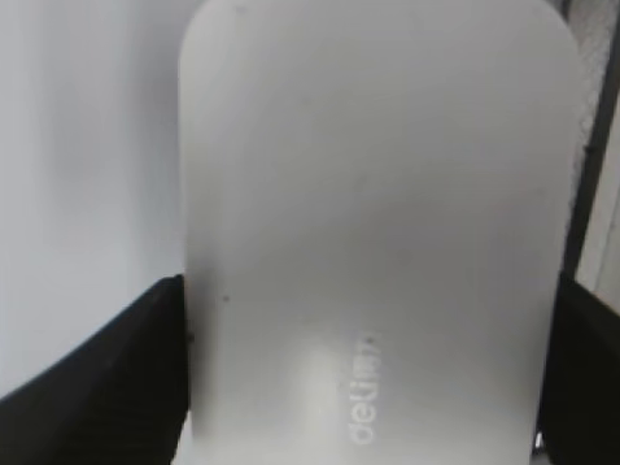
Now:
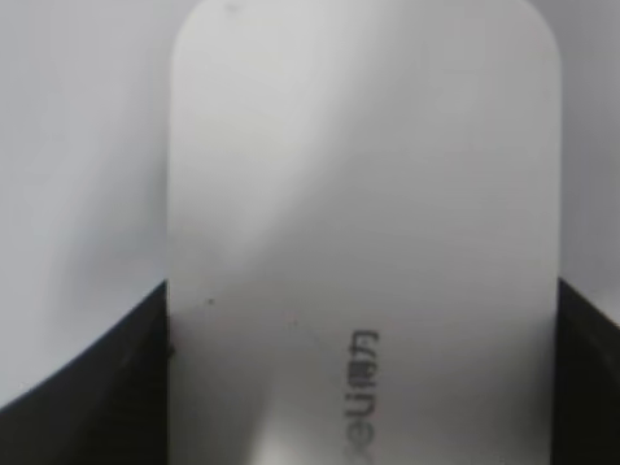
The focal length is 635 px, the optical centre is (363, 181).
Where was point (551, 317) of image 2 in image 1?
on the gripper
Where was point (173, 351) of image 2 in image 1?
on the gripper
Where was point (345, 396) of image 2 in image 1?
moved
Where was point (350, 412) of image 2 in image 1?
moved
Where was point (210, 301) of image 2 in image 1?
moved
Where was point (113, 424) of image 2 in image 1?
on the gripper
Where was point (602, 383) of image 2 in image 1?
on the gripper
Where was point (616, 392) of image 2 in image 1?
on the gripper
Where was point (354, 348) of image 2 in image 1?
moved
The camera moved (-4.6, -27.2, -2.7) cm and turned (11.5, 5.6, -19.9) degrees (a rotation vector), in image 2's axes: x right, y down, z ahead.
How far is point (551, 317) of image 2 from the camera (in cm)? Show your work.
In image 1: it moves with the camera, so can't triangulate
Depth by eye ≈ 10.1 cm
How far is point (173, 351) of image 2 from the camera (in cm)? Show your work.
In image 1: it moves with the camera, so can't triangulate
Depth by eye ≈ 9.9 cm
